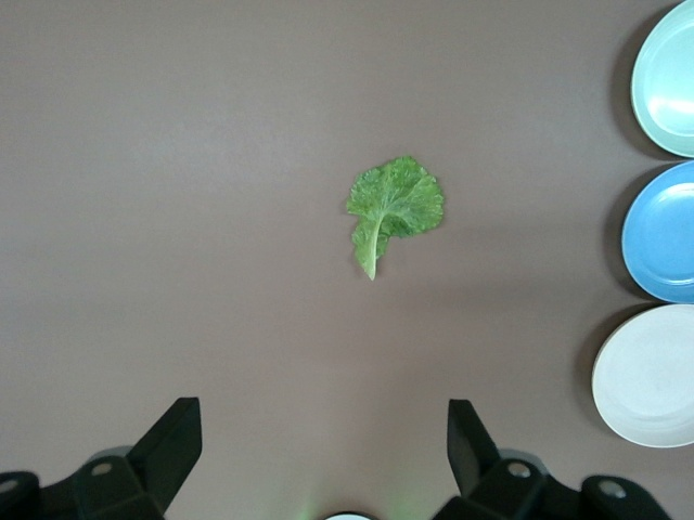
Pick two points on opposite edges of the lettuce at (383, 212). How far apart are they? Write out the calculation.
Actual span ≈ 13.7 cm
Edge pixels: (352, 238), (429, 174)
Span in pixels = √((429 − 352)² + (238 − 174)²) = 100 px
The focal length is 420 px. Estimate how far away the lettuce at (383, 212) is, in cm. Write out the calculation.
Depth = focal length × actual span / span in pixels = 420 × 13.7 / 100 = 57.5 cm
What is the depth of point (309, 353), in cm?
64.0
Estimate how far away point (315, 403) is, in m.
0.656
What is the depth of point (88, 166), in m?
0.594
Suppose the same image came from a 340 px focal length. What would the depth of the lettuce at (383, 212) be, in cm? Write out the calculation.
Depth = focal length × actual span / span in pixels = 340 × 13.7 / 100 = 46.6 cm
